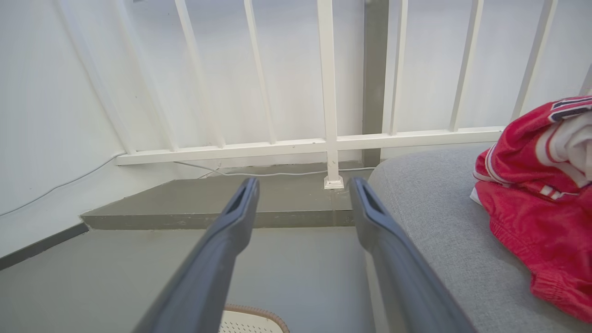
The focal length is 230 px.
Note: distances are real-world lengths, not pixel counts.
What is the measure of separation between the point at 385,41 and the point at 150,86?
2.664 ft

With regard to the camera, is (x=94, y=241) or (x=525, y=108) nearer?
(x=525, y=108)

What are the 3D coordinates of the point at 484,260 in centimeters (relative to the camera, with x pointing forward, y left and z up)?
(23.6, -20.1, -10.1)

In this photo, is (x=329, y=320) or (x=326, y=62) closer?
(x=329, y=320)

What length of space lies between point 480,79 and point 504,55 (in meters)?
0.091

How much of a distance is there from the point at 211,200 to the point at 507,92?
112.2 cm

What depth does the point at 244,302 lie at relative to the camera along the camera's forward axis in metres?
0.576

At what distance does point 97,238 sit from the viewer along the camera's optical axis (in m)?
0.851

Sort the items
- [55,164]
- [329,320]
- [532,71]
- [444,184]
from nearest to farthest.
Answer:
[444,184] < [329,320] < [532,71] < [55,164]

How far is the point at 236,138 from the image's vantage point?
1.066 meters

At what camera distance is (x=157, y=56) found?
0.905 meters

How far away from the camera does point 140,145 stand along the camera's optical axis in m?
0.915

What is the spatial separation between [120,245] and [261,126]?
0.708 meters

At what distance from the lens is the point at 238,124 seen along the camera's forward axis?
1.031m

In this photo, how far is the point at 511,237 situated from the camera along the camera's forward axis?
22.0 cm

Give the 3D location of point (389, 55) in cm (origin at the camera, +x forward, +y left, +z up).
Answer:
(79.5, -32.8, 38.9)

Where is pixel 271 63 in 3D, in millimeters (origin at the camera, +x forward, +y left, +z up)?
(889, 98, 404)

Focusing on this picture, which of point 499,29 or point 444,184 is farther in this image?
point 499,29

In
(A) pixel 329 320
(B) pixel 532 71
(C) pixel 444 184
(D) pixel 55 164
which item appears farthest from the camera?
(D) pixel 55 164

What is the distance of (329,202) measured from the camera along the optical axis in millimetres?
770

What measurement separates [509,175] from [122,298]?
0.901m

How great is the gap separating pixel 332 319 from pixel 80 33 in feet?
3.644

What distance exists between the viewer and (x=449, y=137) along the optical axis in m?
0.703
